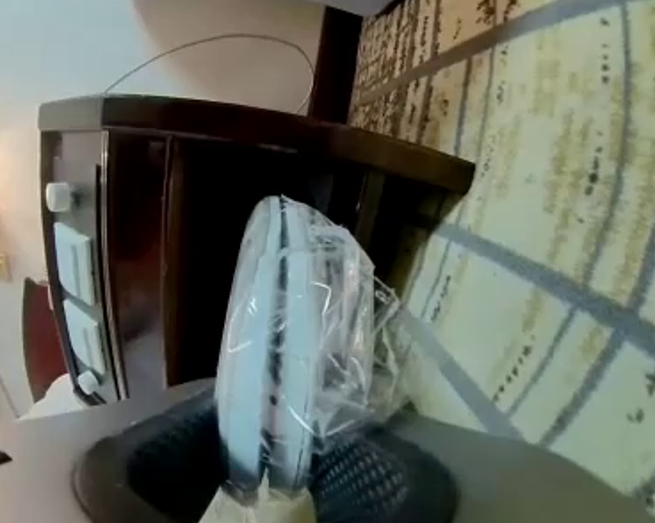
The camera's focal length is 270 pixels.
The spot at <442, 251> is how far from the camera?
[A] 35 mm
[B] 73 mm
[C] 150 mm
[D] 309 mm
D
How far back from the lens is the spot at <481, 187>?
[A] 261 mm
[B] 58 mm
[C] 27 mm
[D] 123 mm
A
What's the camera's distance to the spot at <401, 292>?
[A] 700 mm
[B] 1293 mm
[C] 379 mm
C
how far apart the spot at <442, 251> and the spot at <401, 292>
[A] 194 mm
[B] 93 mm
B
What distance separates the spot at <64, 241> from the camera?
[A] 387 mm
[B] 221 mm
B
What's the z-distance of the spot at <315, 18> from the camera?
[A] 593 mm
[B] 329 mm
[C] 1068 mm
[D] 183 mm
A
